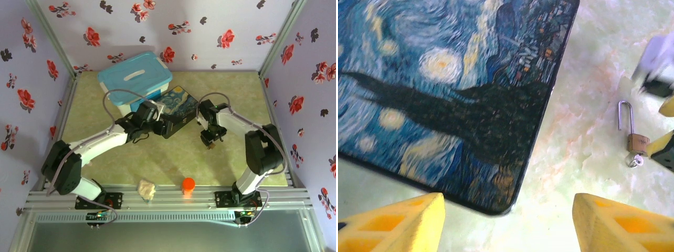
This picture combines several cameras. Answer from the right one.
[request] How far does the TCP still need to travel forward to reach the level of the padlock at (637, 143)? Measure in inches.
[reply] Along the tool axis, the padlock at (637, 143) sits beyond the tool tip by 6.6 inches.
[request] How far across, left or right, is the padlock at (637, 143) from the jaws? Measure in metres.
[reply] Relative to the jaws, the side-to-side position of the padlock at (637, 143) is 0.176 metres right.
